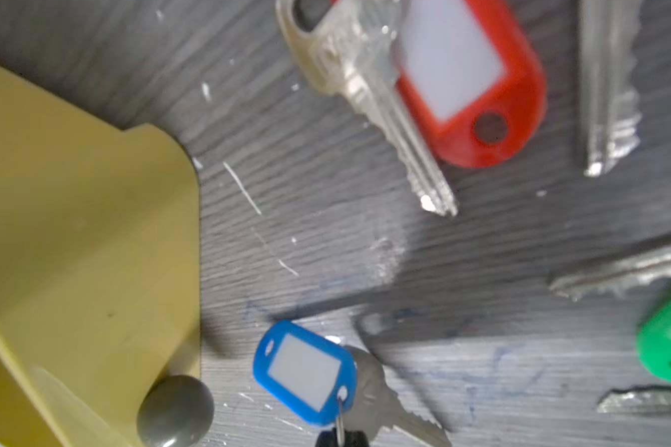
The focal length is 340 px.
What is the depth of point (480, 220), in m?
0.07
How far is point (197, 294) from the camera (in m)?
0.14
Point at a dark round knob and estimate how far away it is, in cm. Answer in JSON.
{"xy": [174, 419], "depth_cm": 13.1}
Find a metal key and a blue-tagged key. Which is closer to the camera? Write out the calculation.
Metal key: at (341, 54), depth ≈ 6.6 cm
Blue-tagged key: at (304, 369), depth ≈ 10.5 cm
Compare the depths: 6.6 < 10.5
Closer to the camera: metal key
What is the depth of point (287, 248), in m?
0.10
